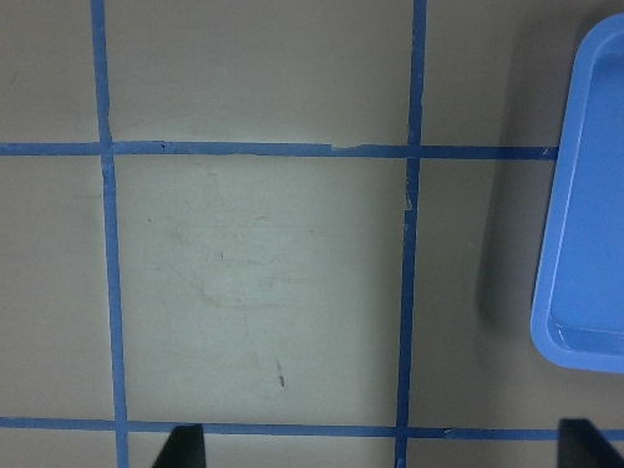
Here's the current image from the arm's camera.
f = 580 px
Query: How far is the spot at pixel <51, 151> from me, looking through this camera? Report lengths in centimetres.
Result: Somewhere near 46.1cm.
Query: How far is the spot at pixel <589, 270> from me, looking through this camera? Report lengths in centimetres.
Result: Somewhere near 45.5cm.
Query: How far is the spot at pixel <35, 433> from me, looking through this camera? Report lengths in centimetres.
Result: Somewhere near 51.1cm.
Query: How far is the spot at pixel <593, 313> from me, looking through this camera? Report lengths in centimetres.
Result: Somewhere near 46.2cm.
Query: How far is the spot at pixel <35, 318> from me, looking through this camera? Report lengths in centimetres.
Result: Somewhere near 49.0cm.
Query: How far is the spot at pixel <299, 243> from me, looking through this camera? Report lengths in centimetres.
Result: Somewhere near 46.6cm.
